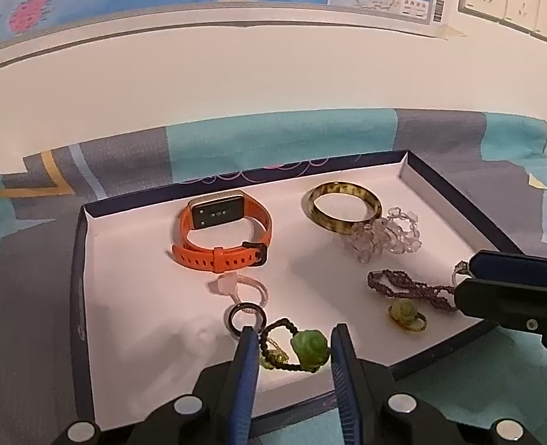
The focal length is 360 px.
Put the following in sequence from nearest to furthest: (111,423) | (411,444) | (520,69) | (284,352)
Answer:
(411,444) → (111,423) → (284,352) → (520,69)

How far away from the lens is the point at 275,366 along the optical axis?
7.19 inches

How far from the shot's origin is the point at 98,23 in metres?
0.247

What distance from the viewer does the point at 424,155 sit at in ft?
1.394

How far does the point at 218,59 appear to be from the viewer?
30.7 cm

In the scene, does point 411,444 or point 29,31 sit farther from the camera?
point 29,31

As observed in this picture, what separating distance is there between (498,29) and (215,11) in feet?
1.242

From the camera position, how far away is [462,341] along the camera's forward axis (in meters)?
0.180

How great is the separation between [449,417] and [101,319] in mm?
214

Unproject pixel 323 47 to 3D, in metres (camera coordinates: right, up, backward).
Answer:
(0.048, 0.178, -0.332)

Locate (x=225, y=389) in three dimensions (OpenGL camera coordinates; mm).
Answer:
(-13, -42, -84)

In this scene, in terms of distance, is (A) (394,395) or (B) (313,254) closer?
(A) (394,395)

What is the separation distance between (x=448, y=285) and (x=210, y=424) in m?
0.215

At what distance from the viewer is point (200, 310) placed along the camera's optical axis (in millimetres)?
212

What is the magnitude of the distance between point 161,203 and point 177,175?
75mm

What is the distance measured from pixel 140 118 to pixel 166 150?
1.65 inches

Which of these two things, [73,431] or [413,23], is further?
[413,23]

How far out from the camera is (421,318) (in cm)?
20.8

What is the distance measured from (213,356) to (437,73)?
1.335 ft

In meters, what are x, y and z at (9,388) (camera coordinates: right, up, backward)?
(-0.160, -0.095, -0.154)

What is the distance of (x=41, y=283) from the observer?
0.218m

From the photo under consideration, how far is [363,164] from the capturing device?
321mm

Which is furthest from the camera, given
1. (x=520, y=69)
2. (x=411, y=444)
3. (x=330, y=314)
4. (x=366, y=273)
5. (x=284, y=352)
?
(x=520, y=69)
